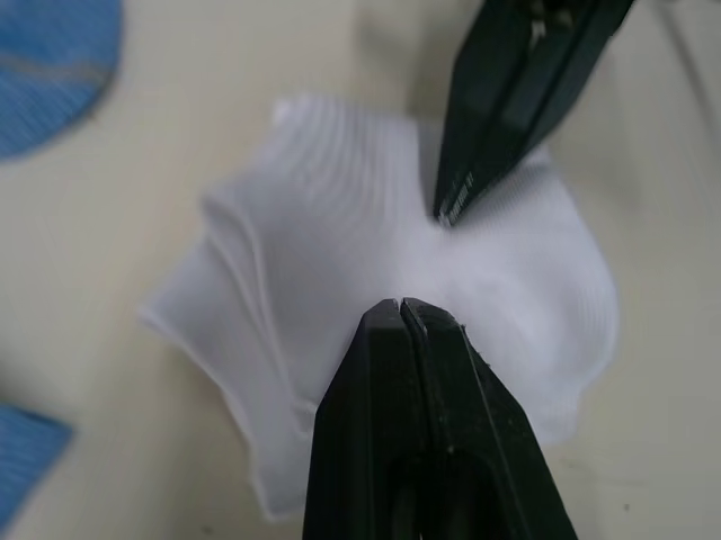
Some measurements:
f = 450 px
How far would I have to move to get from the white cloth at pixel <338, 204> to point <92, 458> in a straight line? roughly 8.9 centimetres
How far off is point <459, 438> from point <474, 106>? roughly 9.2 centimetres
camera distance: point <53, 34> less than point <341, 287>? no
Range to the white cloth at pixel <338, 204>? roughly 11.2 centimetres
